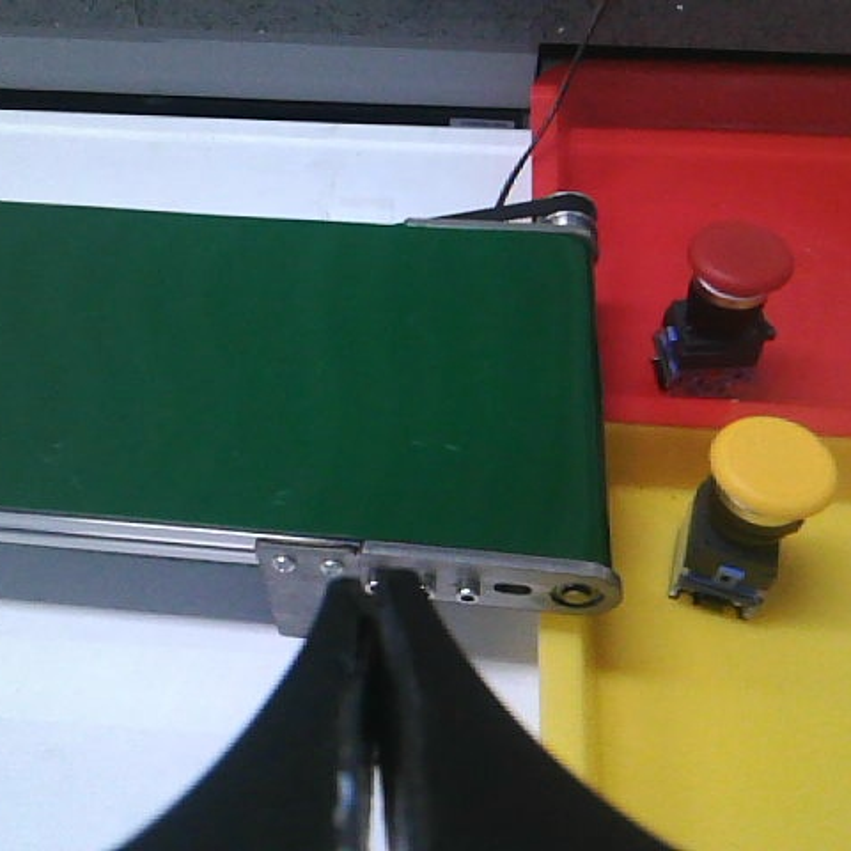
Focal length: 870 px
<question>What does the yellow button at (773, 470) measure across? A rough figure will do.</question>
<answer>~4 cm</answer>
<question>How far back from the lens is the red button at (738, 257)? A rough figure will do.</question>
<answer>~33 cm</answer>
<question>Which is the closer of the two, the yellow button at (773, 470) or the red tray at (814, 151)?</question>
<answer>The yellow button</answer>
